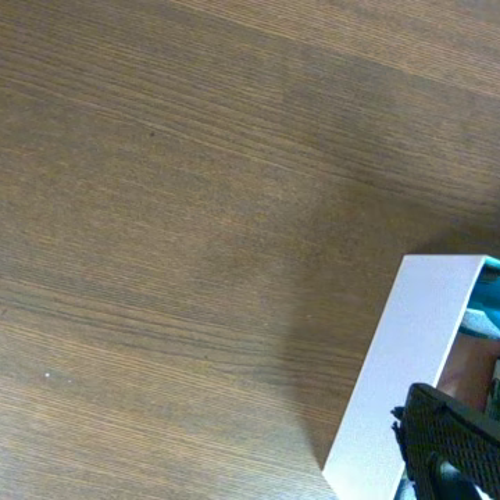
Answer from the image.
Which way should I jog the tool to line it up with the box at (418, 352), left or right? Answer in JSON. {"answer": "right"}
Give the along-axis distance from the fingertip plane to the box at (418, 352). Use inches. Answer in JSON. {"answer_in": 6.6}
